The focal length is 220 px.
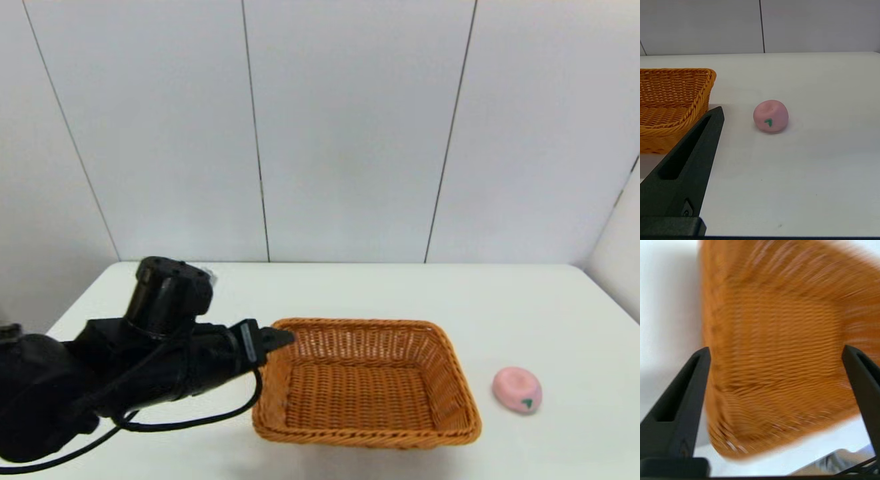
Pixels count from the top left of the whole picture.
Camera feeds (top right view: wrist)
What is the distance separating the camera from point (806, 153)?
0.322 metres

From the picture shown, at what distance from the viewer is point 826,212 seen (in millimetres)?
245

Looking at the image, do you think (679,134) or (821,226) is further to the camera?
(679,134)

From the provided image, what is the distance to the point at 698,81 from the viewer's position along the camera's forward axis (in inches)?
17.17

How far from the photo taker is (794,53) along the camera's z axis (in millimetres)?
639

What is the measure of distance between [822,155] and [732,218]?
15.3cm

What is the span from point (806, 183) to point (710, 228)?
12.8 cm

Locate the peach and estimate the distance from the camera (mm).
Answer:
(771, 115), 350 mm

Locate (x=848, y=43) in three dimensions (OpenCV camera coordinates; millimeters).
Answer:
(260, -224, 603)

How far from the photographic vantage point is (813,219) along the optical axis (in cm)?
24.0

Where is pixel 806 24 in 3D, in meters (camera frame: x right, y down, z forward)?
(0.131, -0.265, 0.588)

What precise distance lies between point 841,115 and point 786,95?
0.413 feet

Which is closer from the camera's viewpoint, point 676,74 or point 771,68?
point 676,74

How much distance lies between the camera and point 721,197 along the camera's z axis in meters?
0.281

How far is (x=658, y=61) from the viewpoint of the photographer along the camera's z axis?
2.219ft

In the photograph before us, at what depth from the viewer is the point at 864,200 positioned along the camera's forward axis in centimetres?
25.0

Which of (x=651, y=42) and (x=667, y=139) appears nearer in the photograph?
(x=667, y=139)

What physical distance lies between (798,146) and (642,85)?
340mm
